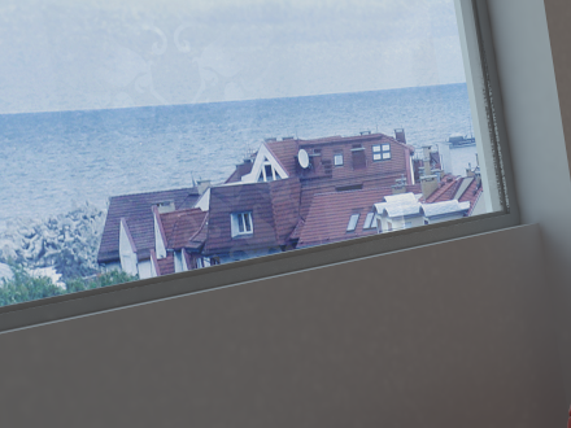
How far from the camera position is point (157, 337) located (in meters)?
3.62

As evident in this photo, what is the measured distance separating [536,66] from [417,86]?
1.53ft

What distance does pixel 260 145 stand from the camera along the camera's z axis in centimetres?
403

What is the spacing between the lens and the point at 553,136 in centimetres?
441

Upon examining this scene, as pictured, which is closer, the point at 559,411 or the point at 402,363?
the point at 402,363

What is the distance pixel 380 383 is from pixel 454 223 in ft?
2.48

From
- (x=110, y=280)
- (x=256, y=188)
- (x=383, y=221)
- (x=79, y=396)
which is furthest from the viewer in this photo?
(x=383, y=221)

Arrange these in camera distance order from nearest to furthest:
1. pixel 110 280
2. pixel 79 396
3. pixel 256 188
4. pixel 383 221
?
pixel 79 396 → pixel 110 280 → pixel 256 188 → pixel 383 221

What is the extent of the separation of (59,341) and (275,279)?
79cm

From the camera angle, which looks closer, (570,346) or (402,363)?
(402,363)

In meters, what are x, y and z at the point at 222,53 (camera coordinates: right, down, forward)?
(-0.21, -0.54, 3.98)

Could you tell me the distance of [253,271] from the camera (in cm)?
394

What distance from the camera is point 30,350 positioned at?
11.2 ft

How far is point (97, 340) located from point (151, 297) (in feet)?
0.93

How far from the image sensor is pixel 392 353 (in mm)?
4100

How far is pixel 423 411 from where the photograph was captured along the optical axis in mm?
4154

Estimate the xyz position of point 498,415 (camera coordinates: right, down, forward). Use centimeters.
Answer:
(82, 77, 434)

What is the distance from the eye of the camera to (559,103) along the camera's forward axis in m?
4.37

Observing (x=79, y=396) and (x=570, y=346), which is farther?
(x=570, y=346)

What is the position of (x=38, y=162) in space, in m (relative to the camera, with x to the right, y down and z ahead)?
(-0.76, -0.16, 3.60)

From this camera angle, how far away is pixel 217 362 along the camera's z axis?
12.2ft

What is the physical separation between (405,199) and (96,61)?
4.25 ft

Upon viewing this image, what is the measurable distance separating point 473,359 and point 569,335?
45cm
